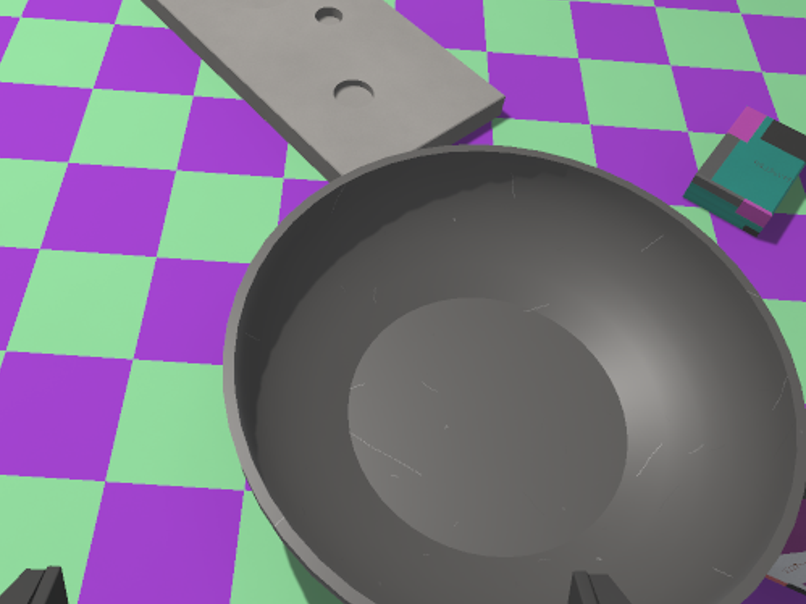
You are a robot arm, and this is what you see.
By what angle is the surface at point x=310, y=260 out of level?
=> 55 deg
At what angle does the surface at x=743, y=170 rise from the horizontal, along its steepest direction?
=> 0 deg
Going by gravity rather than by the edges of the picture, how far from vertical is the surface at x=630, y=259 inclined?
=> 39 deg
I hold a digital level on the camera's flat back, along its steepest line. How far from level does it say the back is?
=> 33 deg
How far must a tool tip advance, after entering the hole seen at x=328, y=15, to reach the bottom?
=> 0.005 m
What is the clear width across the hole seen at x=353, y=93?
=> 0.017 m
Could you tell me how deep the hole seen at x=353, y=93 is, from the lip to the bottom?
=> 0.003 m
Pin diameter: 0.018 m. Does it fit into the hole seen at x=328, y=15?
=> No
